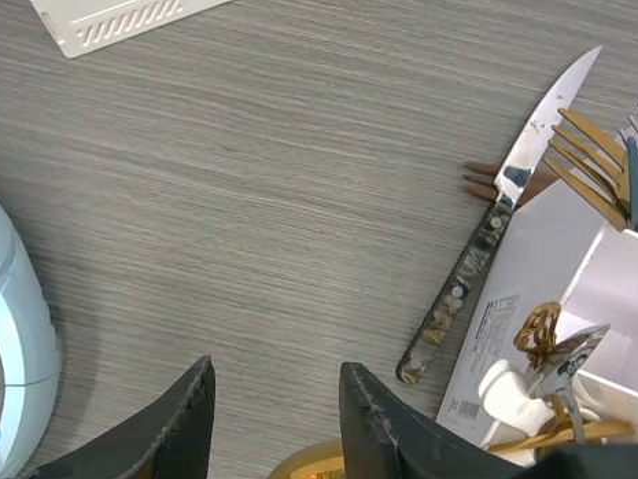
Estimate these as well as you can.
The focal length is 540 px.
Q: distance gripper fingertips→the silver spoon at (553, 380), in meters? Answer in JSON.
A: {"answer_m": 0.096}
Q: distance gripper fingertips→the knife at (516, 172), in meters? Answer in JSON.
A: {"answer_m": 0.229}
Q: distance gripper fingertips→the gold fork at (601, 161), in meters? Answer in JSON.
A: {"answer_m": 0.125}
